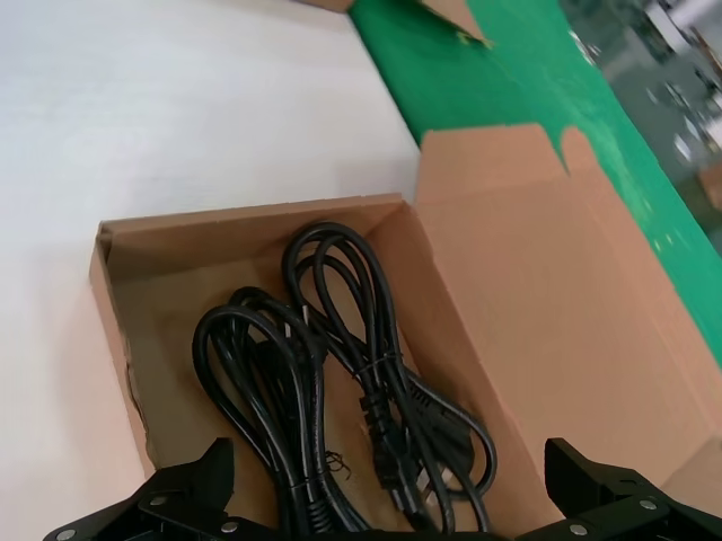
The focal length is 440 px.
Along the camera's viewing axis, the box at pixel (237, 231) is 222 millimetres out.
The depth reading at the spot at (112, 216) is 230 millimetres.
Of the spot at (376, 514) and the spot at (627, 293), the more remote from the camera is the spot at (627, 293).
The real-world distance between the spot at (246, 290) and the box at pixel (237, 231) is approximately 32 millimetres.
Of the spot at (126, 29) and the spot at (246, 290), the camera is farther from the spot at (126, 29).
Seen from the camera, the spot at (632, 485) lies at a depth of 112 millimetres.
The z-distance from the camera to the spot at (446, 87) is 473 millimetres.
